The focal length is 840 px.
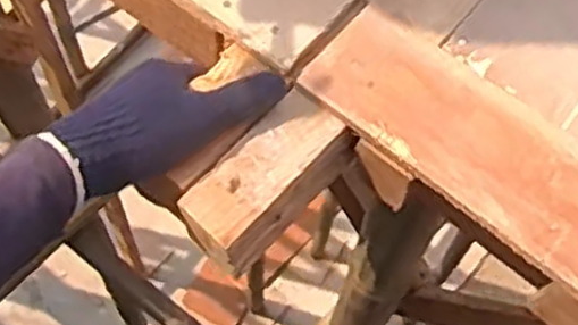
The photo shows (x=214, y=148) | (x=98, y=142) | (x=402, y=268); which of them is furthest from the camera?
(x=402, y=268)

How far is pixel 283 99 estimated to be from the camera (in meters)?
0.574

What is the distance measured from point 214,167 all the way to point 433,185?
14.2cm

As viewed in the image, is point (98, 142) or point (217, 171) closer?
point (98, 142)

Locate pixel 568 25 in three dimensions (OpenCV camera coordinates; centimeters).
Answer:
(19.4, -9.5, 59.5)

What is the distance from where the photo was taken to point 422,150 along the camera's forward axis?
0.547 m

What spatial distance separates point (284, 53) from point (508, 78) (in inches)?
5.98

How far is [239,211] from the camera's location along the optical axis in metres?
0.537

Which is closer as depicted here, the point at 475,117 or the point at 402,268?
the point at 475,117

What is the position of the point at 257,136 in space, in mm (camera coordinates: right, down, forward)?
(-21, -17, 561)

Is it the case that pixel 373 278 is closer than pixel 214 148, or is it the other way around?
pixel 214 148

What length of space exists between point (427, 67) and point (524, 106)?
68 mm

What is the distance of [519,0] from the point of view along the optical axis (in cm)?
60.1

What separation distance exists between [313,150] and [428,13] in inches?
5.18

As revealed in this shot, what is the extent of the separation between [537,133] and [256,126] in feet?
0.600

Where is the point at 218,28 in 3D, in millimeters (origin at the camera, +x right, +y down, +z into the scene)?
(-49, -93, 587)

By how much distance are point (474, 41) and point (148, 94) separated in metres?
0.226

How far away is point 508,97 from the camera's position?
0.565 m

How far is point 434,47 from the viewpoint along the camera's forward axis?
58.2 centimetres

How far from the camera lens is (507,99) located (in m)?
0.564

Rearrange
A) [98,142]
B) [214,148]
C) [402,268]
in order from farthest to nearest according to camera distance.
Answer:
[402,268] > [214,148] > [98,142]

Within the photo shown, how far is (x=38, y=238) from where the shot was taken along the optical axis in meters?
0.498

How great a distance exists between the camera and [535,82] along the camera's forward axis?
57.5 centimetres
